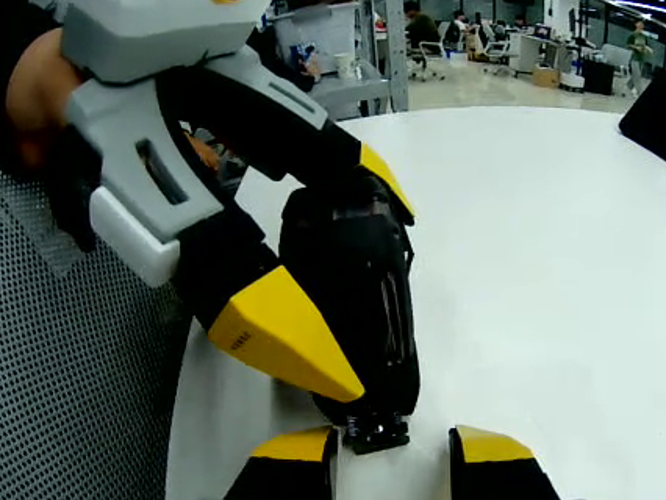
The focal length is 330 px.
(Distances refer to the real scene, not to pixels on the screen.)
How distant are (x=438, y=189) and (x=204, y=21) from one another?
225 mm

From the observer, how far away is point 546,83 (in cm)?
338.4

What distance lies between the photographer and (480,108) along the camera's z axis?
17.22 inches

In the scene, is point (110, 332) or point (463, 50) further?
point (463, 50)

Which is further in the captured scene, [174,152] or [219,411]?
[219,411]

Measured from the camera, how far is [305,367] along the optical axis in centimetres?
8.7

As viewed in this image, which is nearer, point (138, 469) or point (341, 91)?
point (138, 469)

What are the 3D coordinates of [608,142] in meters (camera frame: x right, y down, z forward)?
(0.358, -0.155, 0.314)

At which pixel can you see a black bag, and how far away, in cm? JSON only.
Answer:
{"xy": [355, 275], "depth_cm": 9.9}

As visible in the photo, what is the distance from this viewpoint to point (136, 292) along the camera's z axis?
0.635ft

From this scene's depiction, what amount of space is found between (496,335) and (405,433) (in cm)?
7.2

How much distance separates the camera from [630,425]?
0.089 metres

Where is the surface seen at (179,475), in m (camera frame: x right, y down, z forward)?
(-0.080, 0.106, 0.122)

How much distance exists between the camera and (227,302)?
3.19 inches

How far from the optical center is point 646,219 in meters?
0.191

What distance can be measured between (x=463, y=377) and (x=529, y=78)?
5136 mm

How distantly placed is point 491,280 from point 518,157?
19.2cm

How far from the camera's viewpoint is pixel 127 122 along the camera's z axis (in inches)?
3.20
